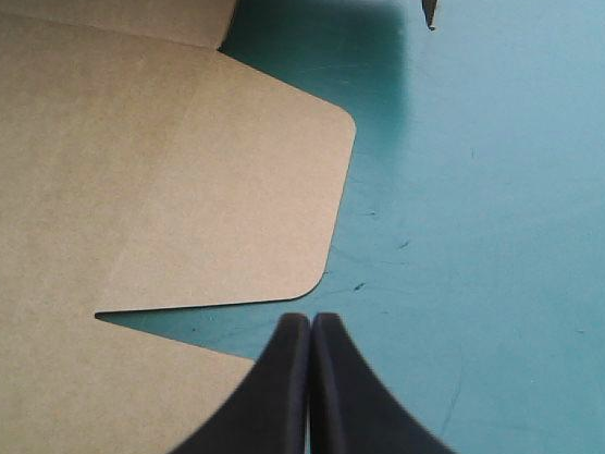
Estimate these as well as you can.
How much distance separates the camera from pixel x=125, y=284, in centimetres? about 25.7 centimetres
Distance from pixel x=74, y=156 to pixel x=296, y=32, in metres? about 0.157 metres
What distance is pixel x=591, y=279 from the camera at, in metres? about 0.264 metres
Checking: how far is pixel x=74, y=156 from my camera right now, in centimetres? about 29.3 centimetres
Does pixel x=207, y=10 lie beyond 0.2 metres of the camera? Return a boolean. true
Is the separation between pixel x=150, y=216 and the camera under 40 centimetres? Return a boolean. true
